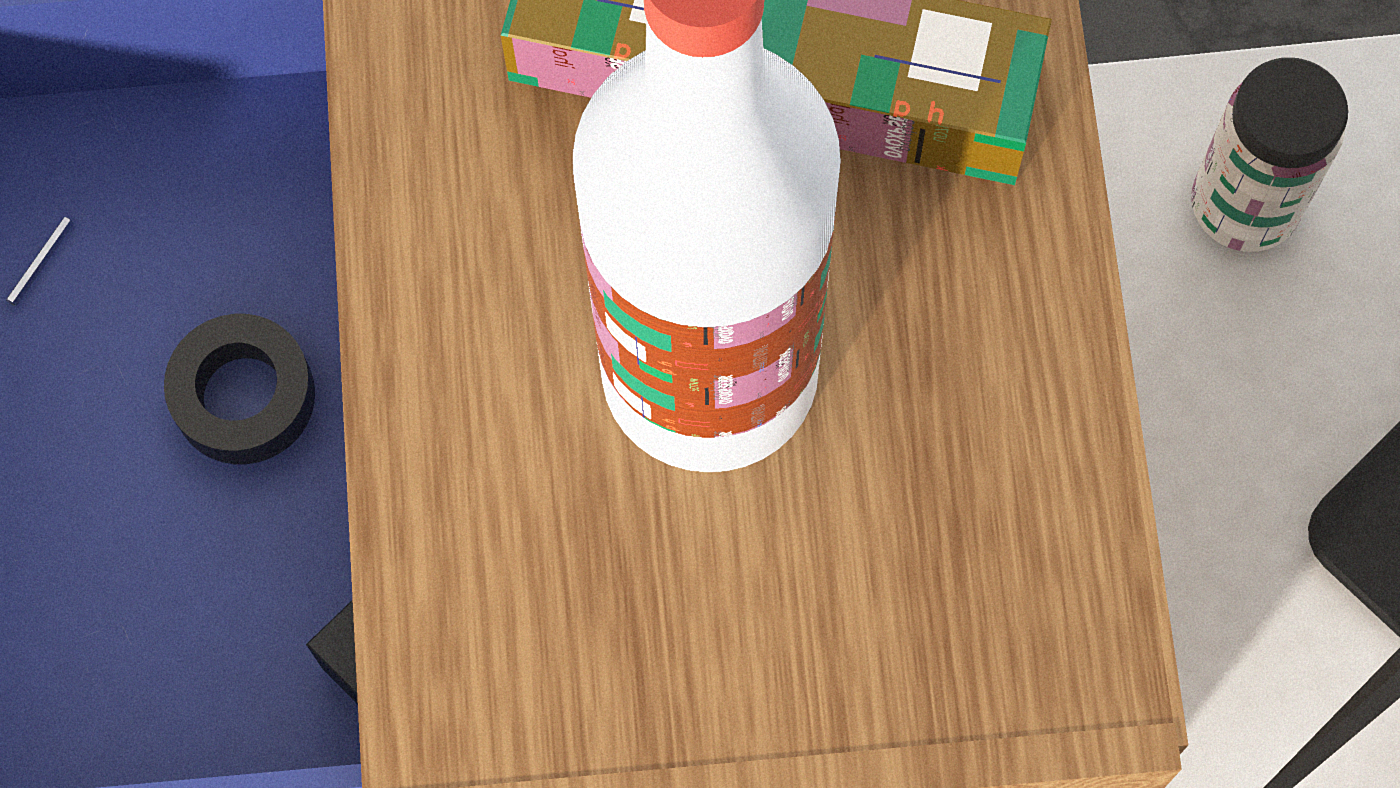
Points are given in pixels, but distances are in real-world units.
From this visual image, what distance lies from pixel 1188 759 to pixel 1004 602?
51.5cm

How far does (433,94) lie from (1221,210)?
1.968 ft

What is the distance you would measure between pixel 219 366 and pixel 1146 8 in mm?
1599

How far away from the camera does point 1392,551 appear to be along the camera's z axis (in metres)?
1.408

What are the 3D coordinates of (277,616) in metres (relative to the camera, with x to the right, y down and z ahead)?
(-0.163, 0.086, 1.026)

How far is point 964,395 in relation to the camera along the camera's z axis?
92.9 cm

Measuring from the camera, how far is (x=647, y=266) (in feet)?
2.444

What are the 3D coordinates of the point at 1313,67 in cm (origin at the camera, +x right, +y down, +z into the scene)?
(31.4, -16.7, 136.3)

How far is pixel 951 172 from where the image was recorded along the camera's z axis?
95.5cm

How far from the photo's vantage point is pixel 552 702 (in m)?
0.897

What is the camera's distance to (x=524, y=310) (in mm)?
941

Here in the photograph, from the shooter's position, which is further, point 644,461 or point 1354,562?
point 1354,562

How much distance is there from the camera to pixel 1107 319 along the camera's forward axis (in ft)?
3.076

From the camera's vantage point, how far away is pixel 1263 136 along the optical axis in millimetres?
1352

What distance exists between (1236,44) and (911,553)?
167.0cm

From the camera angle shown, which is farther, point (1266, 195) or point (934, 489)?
point (1266, 195)

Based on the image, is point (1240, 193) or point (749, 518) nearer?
point (749, 518)

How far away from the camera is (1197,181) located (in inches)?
57.37

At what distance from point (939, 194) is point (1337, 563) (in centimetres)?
54.2

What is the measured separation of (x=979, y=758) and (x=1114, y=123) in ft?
2.233

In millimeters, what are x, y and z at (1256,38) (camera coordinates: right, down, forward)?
(518, -331, 2483)
